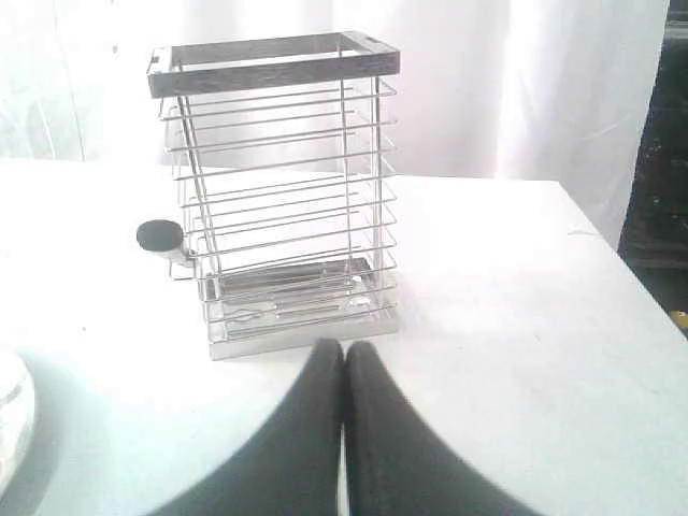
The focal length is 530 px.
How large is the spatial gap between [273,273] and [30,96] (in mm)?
478

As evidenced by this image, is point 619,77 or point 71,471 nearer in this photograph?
point 71,471

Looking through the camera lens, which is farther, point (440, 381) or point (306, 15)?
point (306, 15)

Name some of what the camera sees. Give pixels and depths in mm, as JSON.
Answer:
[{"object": "holder", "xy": [282, 194], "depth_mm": 658}]

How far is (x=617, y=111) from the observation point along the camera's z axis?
2.211 feet

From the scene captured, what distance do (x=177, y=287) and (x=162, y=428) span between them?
0.165m

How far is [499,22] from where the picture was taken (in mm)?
647

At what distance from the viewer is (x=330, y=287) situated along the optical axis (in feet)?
1.514

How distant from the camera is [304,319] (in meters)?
0.426

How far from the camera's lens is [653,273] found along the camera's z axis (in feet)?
4.877

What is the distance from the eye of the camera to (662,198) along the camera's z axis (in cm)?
155.5

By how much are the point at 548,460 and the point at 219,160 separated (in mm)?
615

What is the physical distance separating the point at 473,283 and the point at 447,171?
291mm

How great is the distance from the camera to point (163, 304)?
458mm

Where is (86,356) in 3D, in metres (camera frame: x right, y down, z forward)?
(-0.190, 0.092, 0.397)

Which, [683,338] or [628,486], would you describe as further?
[683,338]

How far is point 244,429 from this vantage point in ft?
1.115

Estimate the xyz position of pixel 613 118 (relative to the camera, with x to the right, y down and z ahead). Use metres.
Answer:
(0.344, -0.144, 0.680)
